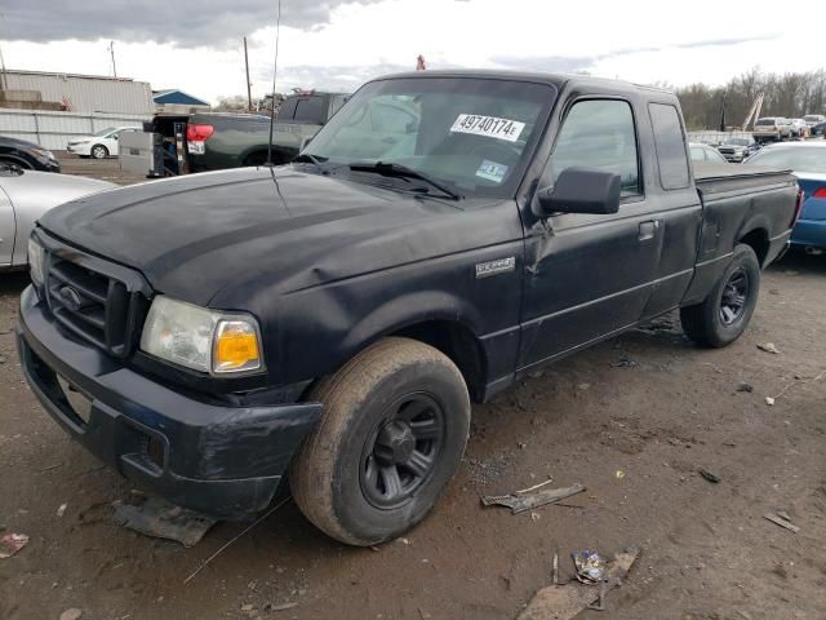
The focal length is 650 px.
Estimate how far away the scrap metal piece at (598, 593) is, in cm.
241.6
